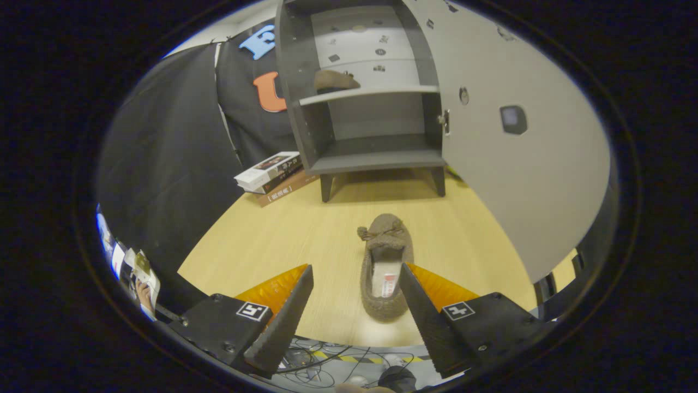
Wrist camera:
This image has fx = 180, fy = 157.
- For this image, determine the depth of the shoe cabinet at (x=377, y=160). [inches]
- About 17.8 inches.
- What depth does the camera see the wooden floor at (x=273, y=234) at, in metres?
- About 0.439 metres.
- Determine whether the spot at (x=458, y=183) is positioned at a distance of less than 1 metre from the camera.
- Yes.
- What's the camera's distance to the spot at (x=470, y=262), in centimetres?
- About 26.8 centimetres.
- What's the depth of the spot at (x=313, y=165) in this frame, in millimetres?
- About 487 millimetres.
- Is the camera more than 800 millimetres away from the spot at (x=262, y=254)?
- No.
